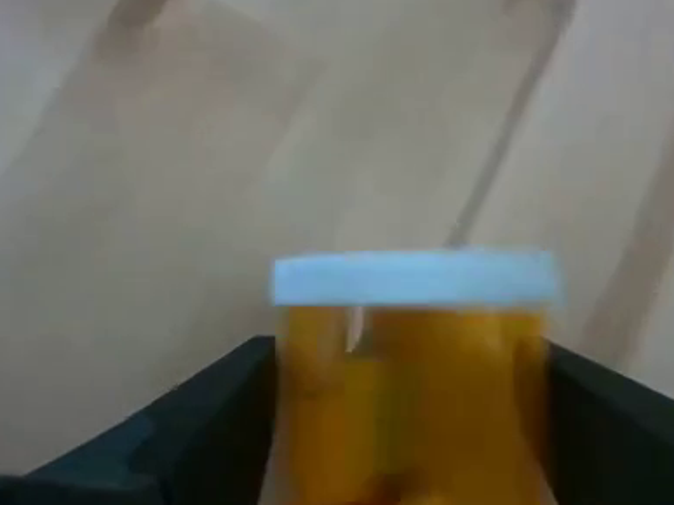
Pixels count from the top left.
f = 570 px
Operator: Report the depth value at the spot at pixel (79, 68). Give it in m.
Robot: Somewhere near 0.113 m.
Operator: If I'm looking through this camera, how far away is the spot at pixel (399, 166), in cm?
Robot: The depth is 11.7 cm.
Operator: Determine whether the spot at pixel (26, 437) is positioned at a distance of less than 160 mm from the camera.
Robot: yep
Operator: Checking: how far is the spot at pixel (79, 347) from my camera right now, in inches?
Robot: 4.1 in, roughly.
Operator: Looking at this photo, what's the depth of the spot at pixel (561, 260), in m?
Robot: It's 0.118 m away.
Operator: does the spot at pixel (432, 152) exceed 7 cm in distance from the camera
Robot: yep
